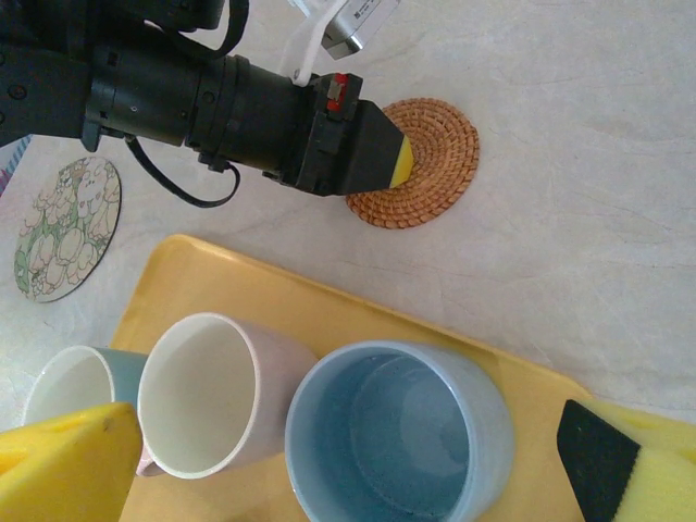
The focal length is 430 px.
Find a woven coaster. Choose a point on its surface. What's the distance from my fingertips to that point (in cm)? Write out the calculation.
Where the fingertips would meet: at (349, 423), depth ≈ 9.3 cm
Woven coaster: at (443, 138), depth ≈ 31.0 cm
Ahead = object depth - fingertip depth = 31.0 - 9.3 = 21.7 cm
Right of the fingertips ≈ 7.1 cm
Down from the fingertips ≈ -12.5 cm
Total distance = √(ahead² + right² + down²) = √(21.7² + 7.1² + (-12.5)²) = 26.0 cm
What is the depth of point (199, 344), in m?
0.248
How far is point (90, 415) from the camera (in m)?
0.082
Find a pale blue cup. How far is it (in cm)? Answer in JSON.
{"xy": [399, 434], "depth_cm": 26.1}
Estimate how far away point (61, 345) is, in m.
0.437
